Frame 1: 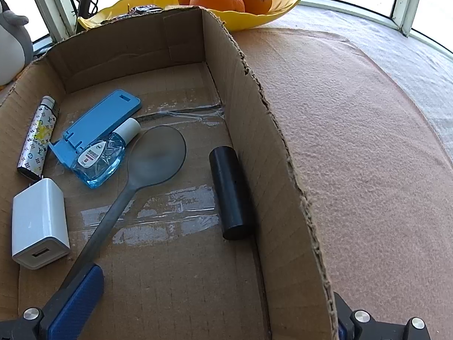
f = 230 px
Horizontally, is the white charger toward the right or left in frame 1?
left
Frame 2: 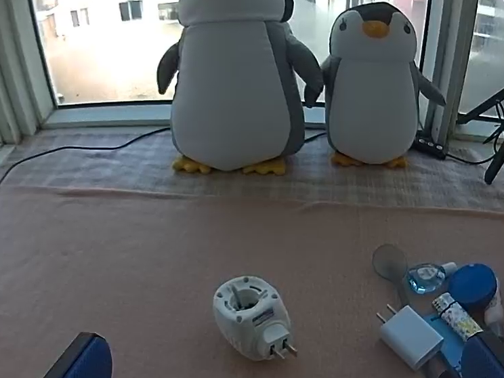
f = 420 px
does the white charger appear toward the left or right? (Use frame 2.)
right
